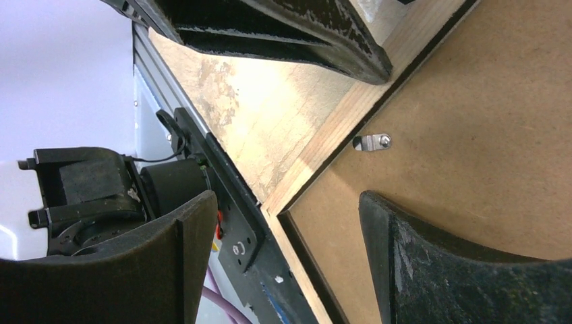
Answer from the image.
The lateral correction needed for the brown backing board at column 473, row 167 is to the right.
